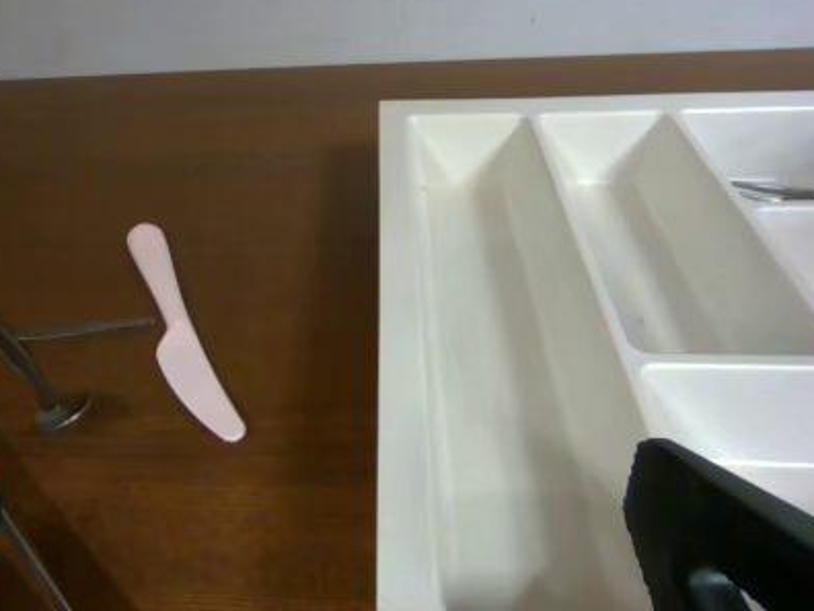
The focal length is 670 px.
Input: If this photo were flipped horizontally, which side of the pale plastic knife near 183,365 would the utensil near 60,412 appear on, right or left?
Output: right
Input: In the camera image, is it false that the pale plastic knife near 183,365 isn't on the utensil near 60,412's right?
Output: yes
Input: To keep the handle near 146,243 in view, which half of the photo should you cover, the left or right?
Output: right
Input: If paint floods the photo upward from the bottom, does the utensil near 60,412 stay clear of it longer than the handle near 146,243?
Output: no
